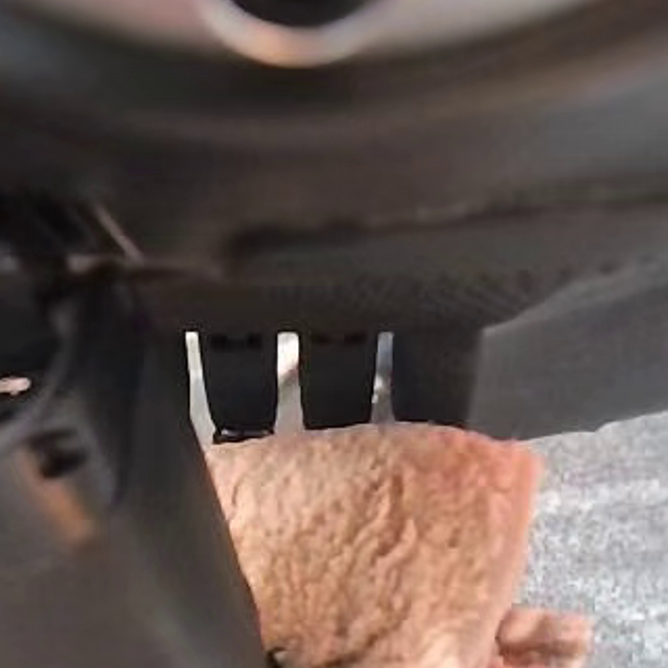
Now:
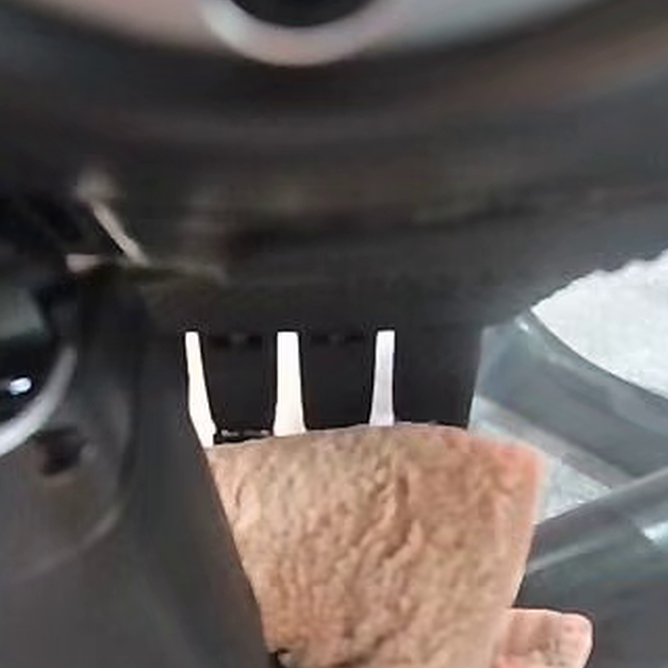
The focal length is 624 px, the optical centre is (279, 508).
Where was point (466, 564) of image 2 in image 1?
moved
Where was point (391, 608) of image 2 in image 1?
moved
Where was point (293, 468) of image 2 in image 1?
moved
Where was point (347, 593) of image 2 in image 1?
moved
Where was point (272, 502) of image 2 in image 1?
moved
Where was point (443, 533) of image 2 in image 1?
moved
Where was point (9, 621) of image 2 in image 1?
on the gripper
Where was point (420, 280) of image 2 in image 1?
on the gripper
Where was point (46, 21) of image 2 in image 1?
on the gripper
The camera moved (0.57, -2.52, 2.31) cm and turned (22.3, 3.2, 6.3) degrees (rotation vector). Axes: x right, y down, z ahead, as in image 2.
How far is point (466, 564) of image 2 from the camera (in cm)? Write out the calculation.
Match in image 1: it moved, so can't triangulate
Depth by eye ≈ 7.5 cm
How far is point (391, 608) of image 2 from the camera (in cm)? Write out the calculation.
Match in image 1: it moved, so can't triangulate
Depth by eye ≈ 7.6 cm
